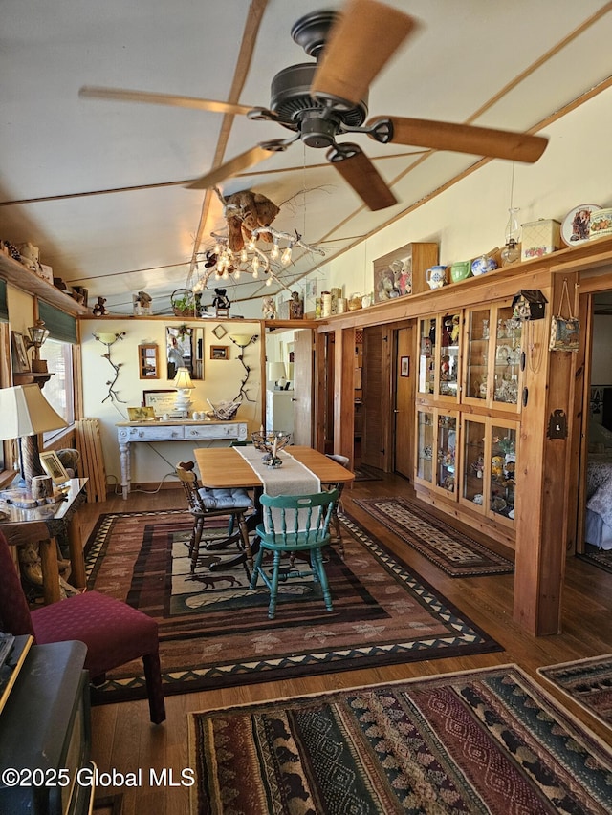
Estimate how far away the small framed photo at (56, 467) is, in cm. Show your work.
Opposite edges: (44, 451), (63, 483)
Physical size ≈ 24.1 cm
Size in the image = √((63 - 44)² + (483 - 451)²) = 37 px
Focal length ≈ 480 px
Depth = focal length · physical size / size in the image = 480 · 24.1 / 37 = 312.6 cm
